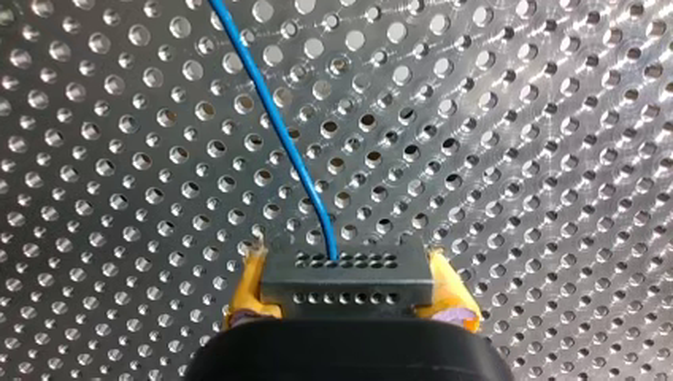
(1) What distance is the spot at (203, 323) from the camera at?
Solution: 293 mm
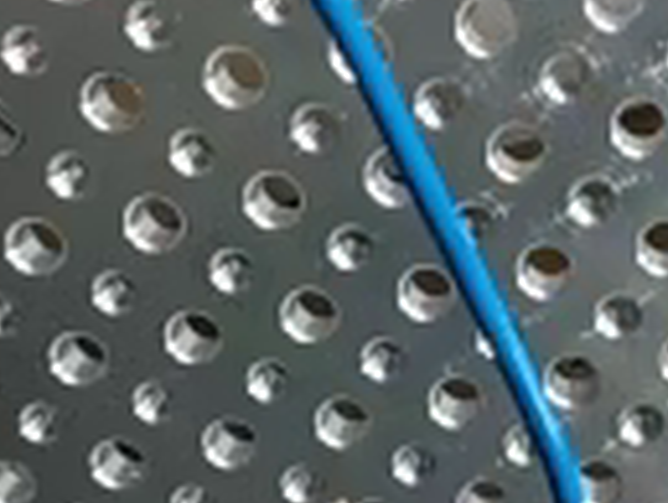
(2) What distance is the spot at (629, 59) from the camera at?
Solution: 241 mm
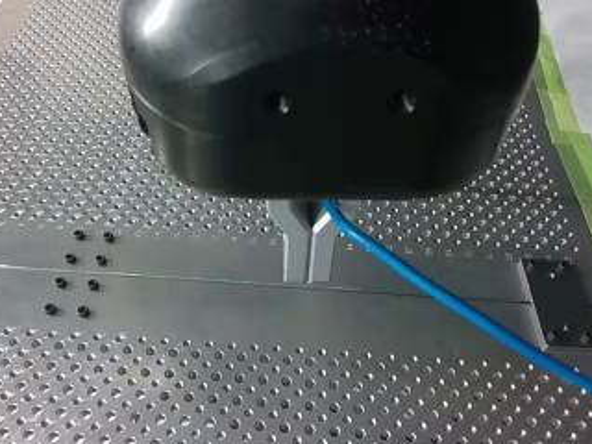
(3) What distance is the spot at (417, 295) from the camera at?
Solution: 544 mm
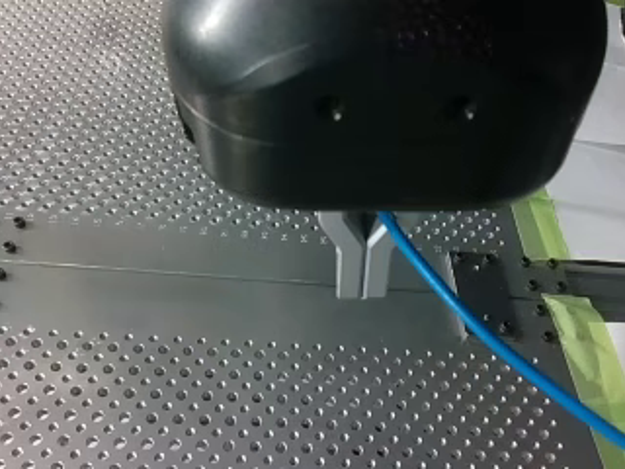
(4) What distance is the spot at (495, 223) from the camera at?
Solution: 648 mm
